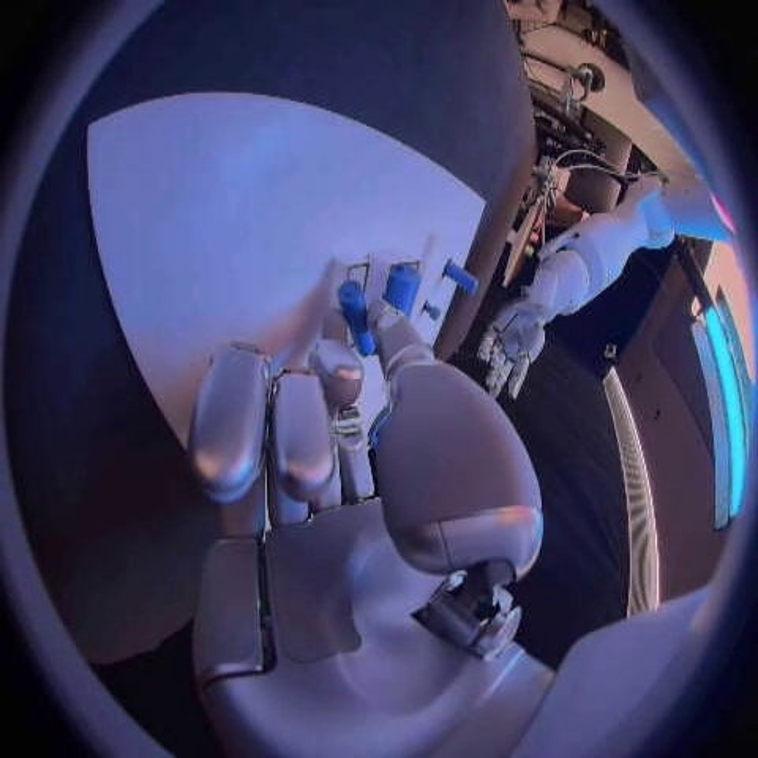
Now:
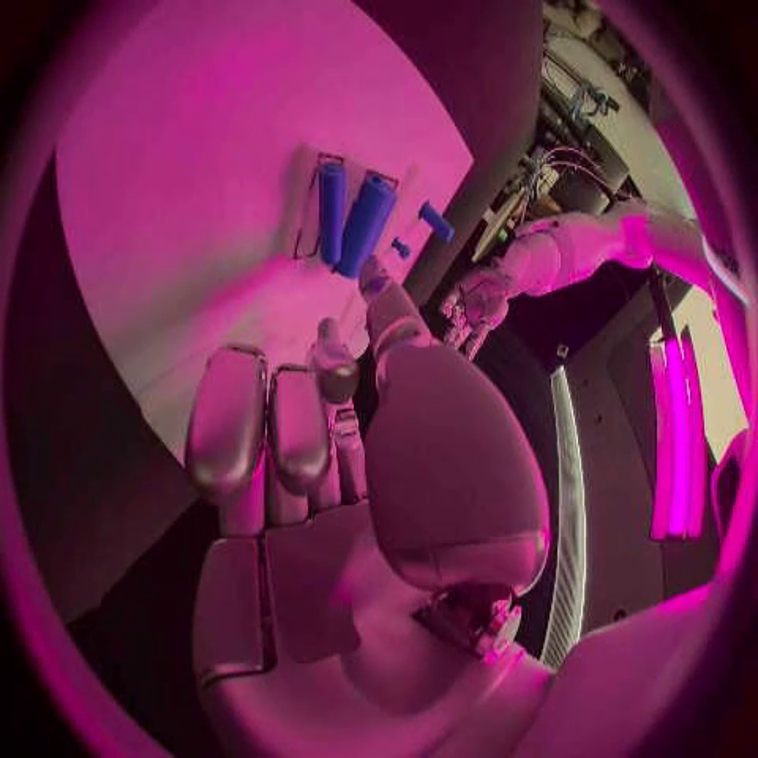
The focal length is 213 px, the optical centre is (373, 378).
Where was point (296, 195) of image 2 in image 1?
[332, 302]
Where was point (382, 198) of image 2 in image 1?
[408, 285]
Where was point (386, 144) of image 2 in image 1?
[402, 230]
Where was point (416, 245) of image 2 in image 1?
[444, 303]
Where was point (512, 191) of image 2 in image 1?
[529, 205]
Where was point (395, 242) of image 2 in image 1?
[425, 306]
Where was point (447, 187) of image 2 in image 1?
[466, 238]
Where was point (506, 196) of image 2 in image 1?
[524, 211]
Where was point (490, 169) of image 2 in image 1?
[503, 201]
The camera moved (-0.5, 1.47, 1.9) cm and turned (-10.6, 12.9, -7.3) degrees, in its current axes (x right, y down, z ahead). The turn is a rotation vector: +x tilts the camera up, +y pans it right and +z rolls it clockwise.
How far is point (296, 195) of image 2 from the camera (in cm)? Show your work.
Match in image 1: (332, 302)
Lens distortion: too large to triangulate
Estimated depth ≈ 10.3 cm
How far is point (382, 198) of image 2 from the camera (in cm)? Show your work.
Match in image 1: (408, 285)
Lens distortion: too large to triangulate
Estimated depth ≈ 11.6 cm
